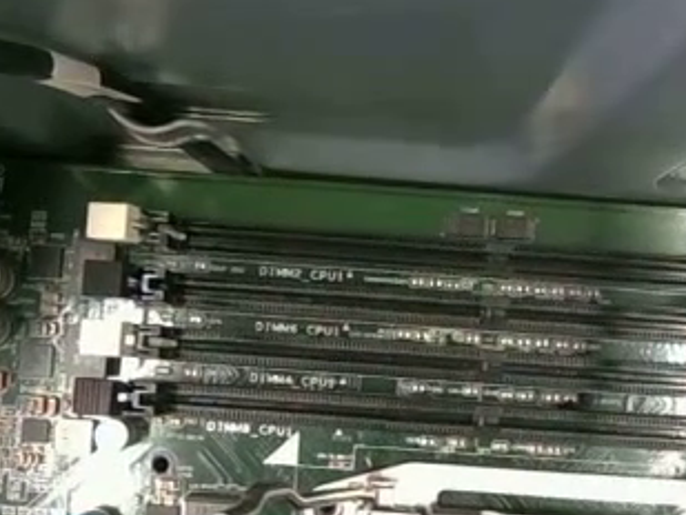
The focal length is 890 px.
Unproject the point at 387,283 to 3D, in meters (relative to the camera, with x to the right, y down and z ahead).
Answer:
(0.009, 0.005, 0.168)

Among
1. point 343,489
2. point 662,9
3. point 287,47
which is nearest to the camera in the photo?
point 662,9

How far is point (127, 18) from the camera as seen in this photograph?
0.112 meters

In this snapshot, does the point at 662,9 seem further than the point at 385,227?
No

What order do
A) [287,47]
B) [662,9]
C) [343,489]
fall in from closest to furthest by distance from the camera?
[662,9]
[287,47]
[343,489]

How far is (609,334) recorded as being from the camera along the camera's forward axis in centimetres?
16.7

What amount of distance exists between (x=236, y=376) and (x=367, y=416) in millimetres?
26

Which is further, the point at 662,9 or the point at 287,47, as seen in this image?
the point at 287,47

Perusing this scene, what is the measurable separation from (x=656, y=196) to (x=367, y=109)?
0.064 meters

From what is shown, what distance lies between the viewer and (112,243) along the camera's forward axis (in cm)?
15.7

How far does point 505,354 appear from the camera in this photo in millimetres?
166

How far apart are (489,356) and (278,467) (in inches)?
1.78

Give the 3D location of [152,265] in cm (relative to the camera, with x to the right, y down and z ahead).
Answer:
(-3.4, 0.2, 15.9)

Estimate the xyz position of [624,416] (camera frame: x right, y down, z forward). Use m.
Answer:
(0.054, 0.030, 0.165)

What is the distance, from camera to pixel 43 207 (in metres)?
0.171

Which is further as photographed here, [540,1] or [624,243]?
[624,243]

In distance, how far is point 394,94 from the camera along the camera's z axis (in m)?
0.132

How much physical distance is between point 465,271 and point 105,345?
67mm

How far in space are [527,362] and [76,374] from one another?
0.082 metres

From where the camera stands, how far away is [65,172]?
171 mm

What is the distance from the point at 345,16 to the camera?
104 millimetres

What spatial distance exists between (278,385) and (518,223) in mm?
55

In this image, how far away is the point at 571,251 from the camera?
0.553 feet
